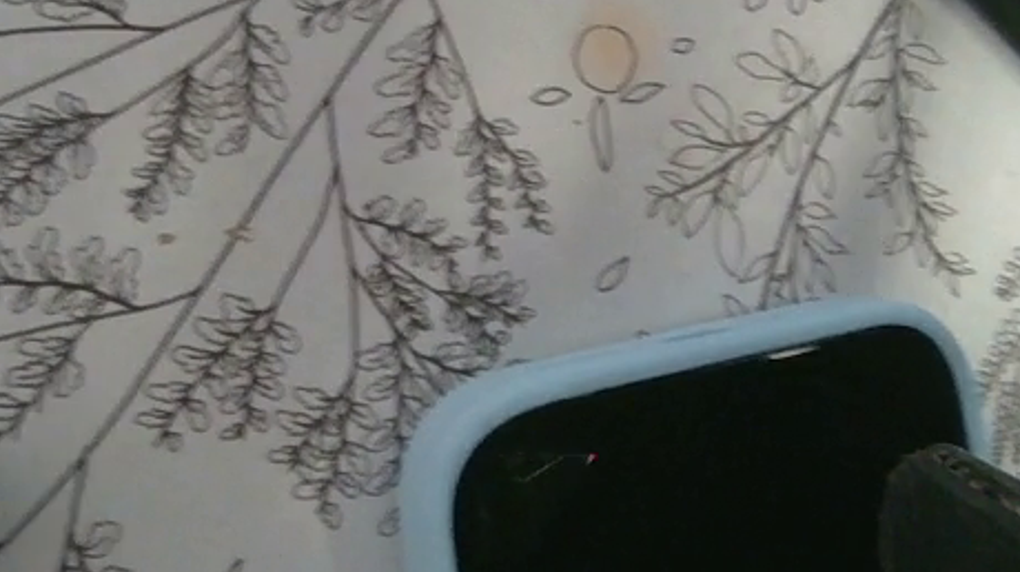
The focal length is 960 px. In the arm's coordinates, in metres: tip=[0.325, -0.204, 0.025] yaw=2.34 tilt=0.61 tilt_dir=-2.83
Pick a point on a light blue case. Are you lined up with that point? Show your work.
Light blue case: pixel (511, 391)
Spot straight below the gripper: (382, 472)
Gap right in the picture ≈ 0.014 m
Gap up in the picture ≈ 0.009 m
Picture right, in the arm's axes = (cos(yaw), sin(yaw)) = (cos(2.34), sin(2.34)) = (-0.696, 0.718)
Picture up, in the arm's axes = (-sin(yaw), cos(yaw)) = (-0.718, -0.696)
Move = gap right × picture right + gap up × picture up = 0.014 × (-0.696, 0.718) + 0.009 × (-0.718, -0.696) = (-0.016, 0.004) m
Goal = tip + move = (0.325, -0.204) + (-0.016, 0.004) = (0.309, -0.200) m
Length of the move = √((-0.016)² + 0.004²) = 0.016 m
Lined up (within 0.02 m)? 0.016 < 0.02, so yes
